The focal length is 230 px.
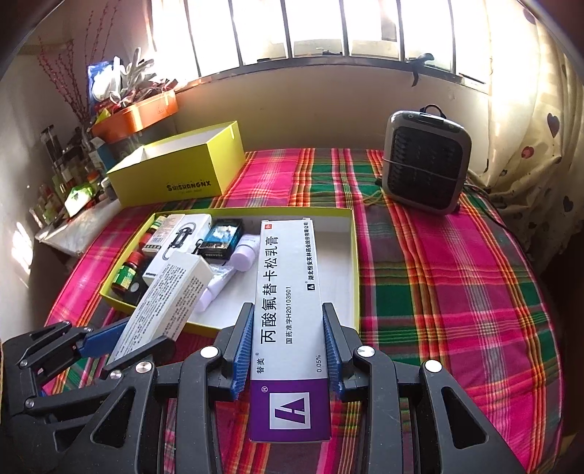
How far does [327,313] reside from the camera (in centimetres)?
10.7

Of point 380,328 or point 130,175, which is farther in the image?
point 130,175

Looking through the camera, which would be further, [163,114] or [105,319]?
[163,114]

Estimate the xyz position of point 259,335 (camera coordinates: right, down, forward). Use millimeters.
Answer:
(-15, 41, 103)

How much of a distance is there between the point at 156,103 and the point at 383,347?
694mm

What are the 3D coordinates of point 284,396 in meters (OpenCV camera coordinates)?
(-0.002, 0.063, 0.083)

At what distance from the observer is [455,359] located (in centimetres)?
14.0

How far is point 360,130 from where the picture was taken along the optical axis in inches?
19.38

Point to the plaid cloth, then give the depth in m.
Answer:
(456, 291), 0.186 m

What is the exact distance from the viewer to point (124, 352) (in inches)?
4.14

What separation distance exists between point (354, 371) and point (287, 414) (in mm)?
36

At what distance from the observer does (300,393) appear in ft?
0.275

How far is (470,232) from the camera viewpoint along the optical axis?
0.791ft

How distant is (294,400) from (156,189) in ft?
1.357

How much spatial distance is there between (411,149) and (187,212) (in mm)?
301

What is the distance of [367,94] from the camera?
0.423m

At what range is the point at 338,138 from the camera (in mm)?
522

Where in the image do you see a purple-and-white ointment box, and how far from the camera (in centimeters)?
(286, 309), 11.1 centimeters

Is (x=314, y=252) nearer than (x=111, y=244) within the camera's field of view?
Yes
